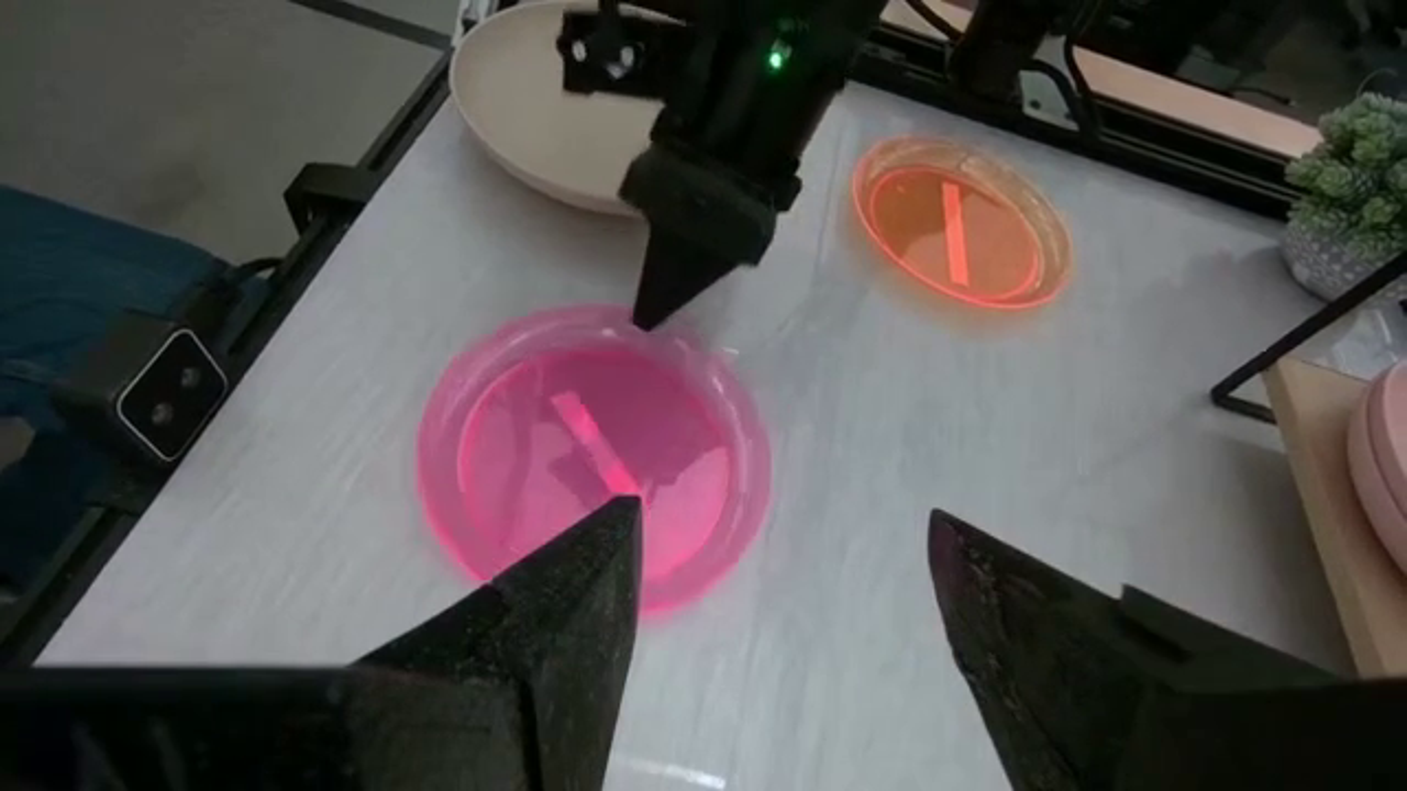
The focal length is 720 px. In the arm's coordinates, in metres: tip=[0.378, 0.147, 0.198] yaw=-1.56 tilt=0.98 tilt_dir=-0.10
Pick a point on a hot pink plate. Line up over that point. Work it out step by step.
Hot pink plate: pixel (583, 414)
Going straight down, the gripper lands at: (650, 745)
Offset right in the image ≈ -0.039 m
Offset up in the image ≈ 0.138 m
Image right, in the arm's axes = (cos(yaw), sin(yaw)) = (cos(-1.56), sin(-1.56)) = (0.011, -1.000)
Image up, in the arm's axes = (-sin(yaw), cos(yaw)) = (1.000, 0.011)
Move = offset right × image right + offset up × image up = -0.039 × (0.011, -1.000) + 0.138 × (1.000, 0.011) = (0.138, 0.041) m
Goal = tip + move = (0.378, 0.147) + (0.138, 0.041) = (0.516, 0.188) m
Distance to move = √(0.138² + 0.041²) = 0.144 m
Lined up already (within 0.02 m)? 0.144 ≥ 0.02, so no
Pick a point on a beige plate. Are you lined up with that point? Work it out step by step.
Beige plate: pixel (563, 139)
Going straight down, the gripper lands at: (650, 745)
Offset right in the image ≈ -0.069 m
Offset up in the image ≈ 0.334 m
Image right, in the arm's axes = (cos(yaw), sin(yaw)) = (cos(-1.56), sin(-1.56)) = (0.011, -1.000)
Image up, in the arm's axes = (-sin(yaw), cos(yaw)) = (1.000, 0.011)
Move = offset right × image right + offset up × image up = -0.069 × (0.011, -1.000) + 0.334 × (1.000, 0.011) = (0.333, 0.073) m
Goal = tip + move = (0.378, 0.147) + (0.333, 0.073) = (0.711, 0.220) m
Distance to move = √(0.333² + 0.073²) = 0.341 m
Lined up (within 0.02 m)? 0.341 ≥ 0.02, so no
